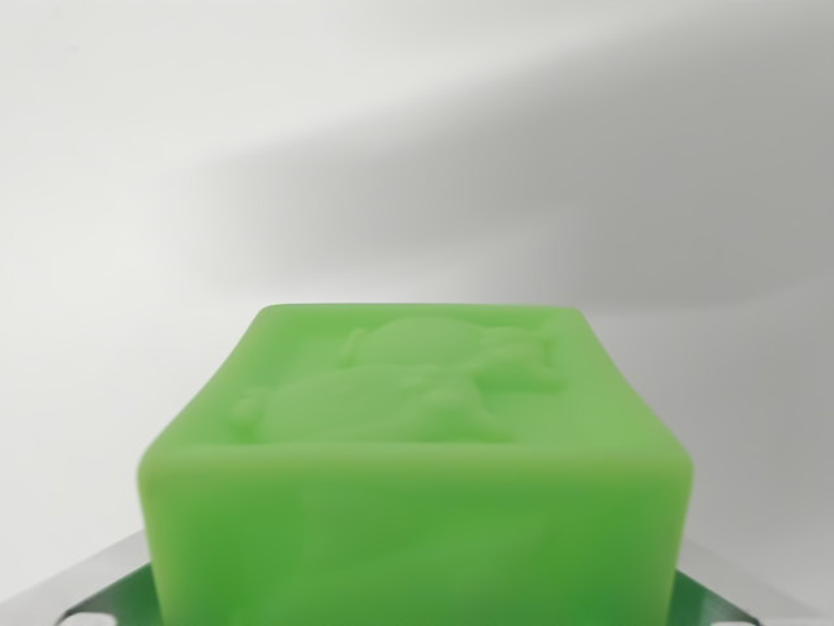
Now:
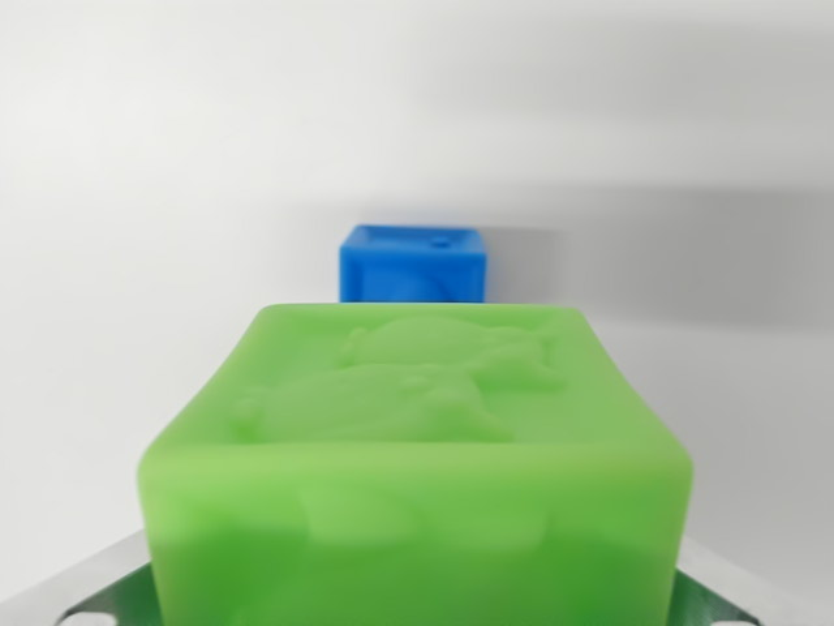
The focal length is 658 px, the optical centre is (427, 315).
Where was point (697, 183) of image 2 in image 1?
[682, 328]
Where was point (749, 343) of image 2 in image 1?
[815, 489]
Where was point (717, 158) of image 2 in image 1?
[697, 293]
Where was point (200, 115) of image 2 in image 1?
[68, 433]
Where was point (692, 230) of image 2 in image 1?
[695, 382]
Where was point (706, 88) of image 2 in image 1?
[654, 217]
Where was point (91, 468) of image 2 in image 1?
out of view
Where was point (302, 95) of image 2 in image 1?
[174, 377]
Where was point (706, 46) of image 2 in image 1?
[637, 170]
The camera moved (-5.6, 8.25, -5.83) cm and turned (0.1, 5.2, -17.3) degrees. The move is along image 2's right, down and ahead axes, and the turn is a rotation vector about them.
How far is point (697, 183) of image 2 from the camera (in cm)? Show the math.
In image 1: (682, 328)
Lens distortion: small
Corrected for the turn = (682, 328) rotated by (-0.1, -5.2, 17.3) degrees = (601, 393)
Parallax in y = 393 − 183 = 210 px
Pixels from centre = 393 − 315 = 78 px
Depth = (focal length × move down − pixels from centre × move ahead) ÷ parallax = (658 × 8.25 − 78 × (-5.83)) ÷ 210 = (5428.5 − (-454.74)) ÷ 210 = 5883.24 ÷ 210 = 28.0 cm
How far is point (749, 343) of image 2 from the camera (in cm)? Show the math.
In image 1: (815, 489)
Lens distortion: small
Corrected for the turn = (815, 489) rotated by (-0.1, -5.2, 17.3) degrees = (674, 577)
Parallax in y = 577 − 343 = 234 px
Pixels from centre = 577 − 315 = 262 px
Depth = (focal length × move down − pixels from centre × move ahead) ÷ parallax = (658 × 8.25 − 262 × (-5.83)) ÷ 234 = (5428.5 − (-1527.46)) ÷ 234 = 6955.96 ÷ 234 = 29.7 cm
